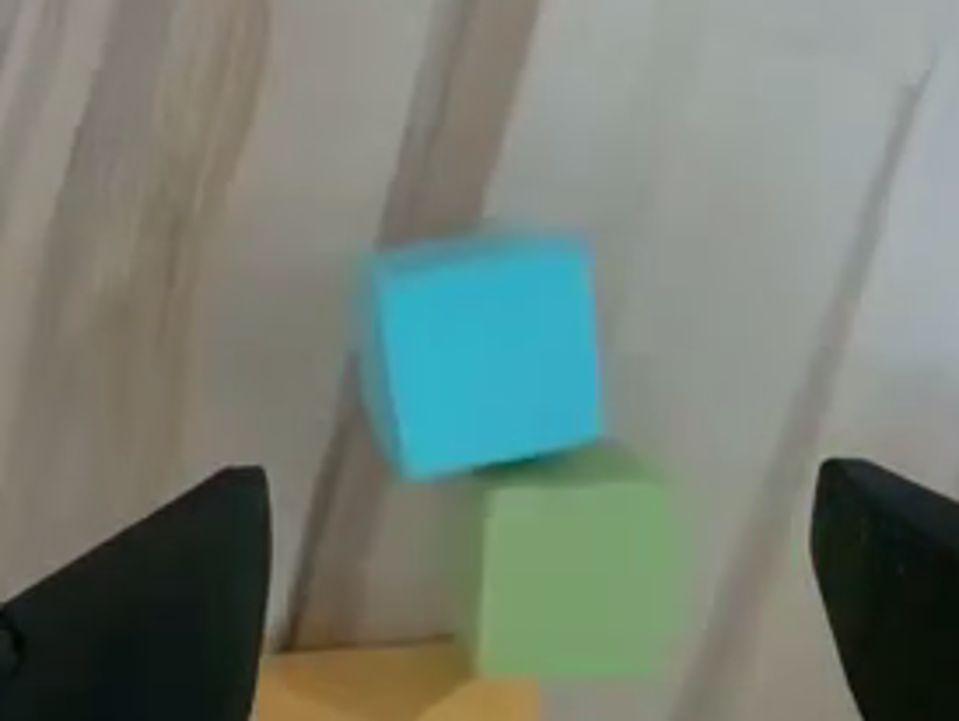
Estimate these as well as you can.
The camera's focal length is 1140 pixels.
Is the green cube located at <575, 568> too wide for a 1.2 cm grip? yes
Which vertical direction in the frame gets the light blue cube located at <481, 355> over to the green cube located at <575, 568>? down
